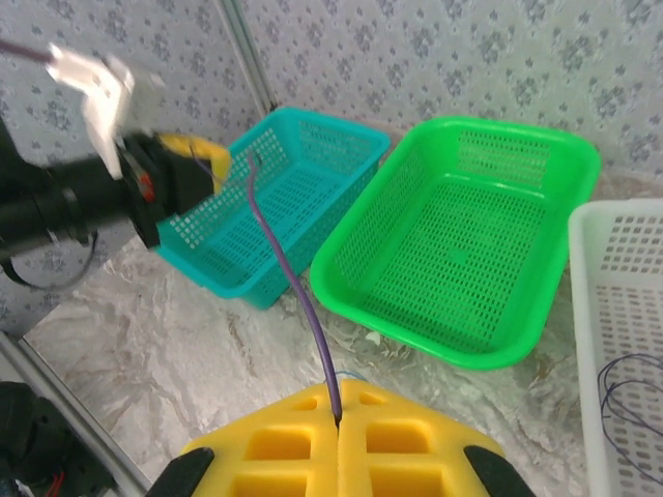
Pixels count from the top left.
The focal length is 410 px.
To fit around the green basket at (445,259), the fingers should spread twenty-six centimetres.
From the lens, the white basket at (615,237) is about forty-six centimetres away.
